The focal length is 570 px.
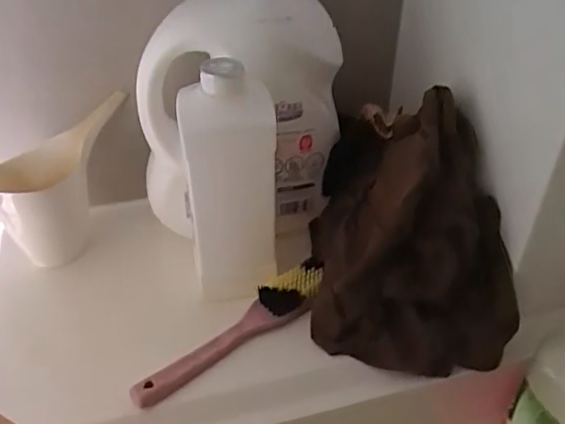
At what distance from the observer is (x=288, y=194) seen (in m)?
0.599

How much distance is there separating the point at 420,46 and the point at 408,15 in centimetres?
4.4

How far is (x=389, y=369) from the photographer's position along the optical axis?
1.673 ft

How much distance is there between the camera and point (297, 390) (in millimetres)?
499

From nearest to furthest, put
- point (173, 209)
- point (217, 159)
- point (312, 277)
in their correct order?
point (217, 159)
point (312, 277)
point (173, 209)

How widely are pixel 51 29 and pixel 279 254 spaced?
0.346 m

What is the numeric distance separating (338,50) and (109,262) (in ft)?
1.063

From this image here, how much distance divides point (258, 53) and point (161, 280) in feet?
0.842

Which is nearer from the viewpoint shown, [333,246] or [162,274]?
[333,246]

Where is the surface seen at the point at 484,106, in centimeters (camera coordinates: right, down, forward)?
(19.2, -10.0, 53.8)

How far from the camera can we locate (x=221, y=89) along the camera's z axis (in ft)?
1.488

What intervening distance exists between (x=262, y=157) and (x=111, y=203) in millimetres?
295

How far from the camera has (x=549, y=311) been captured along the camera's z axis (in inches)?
20.93

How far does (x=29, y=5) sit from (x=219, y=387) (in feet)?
1.298

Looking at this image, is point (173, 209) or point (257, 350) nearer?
point (257, 350)

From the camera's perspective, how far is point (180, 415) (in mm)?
477

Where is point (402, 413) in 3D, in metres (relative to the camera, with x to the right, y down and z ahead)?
(0.107, 0.180, 0.506)

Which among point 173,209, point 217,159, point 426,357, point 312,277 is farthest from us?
point 173,209

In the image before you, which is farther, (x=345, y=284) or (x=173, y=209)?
(x=173, y=209)

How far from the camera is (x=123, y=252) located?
2.019 feet

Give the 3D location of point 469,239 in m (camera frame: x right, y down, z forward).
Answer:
(0.165, 0.024, 0.498)

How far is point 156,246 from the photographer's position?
2.027 feet
